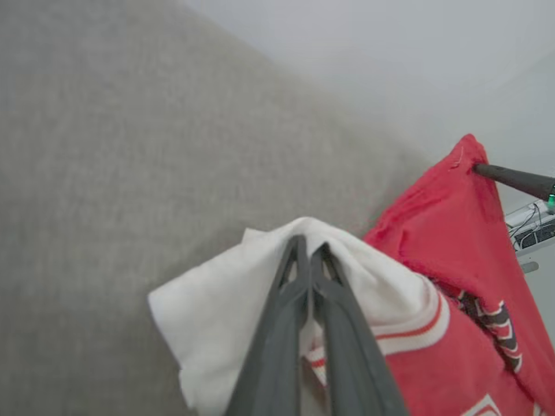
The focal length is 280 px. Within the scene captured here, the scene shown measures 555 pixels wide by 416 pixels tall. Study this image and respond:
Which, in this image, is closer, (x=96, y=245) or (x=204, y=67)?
(x=96, y=245)

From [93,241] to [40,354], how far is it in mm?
40

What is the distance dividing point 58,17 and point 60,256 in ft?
0.479

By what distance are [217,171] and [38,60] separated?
0.100 m

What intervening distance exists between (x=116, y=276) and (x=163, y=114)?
9.5 cm

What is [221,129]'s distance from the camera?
188mm

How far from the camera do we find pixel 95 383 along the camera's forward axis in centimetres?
9.9

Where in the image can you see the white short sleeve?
(213, 312)

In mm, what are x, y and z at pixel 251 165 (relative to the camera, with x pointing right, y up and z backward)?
(-16, 27, -186)

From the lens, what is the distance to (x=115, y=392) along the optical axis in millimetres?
100

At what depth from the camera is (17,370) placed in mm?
91

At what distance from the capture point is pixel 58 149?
12.9 centimetres

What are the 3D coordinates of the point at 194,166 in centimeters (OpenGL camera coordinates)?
(-4.5, 2.3, -16.2)

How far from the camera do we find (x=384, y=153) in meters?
0.313

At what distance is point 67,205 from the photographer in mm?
120

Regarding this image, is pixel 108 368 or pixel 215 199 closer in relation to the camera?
pixel 108 368

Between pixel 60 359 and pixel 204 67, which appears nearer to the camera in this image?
pixel 60 359

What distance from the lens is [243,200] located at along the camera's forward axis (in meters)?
0.167
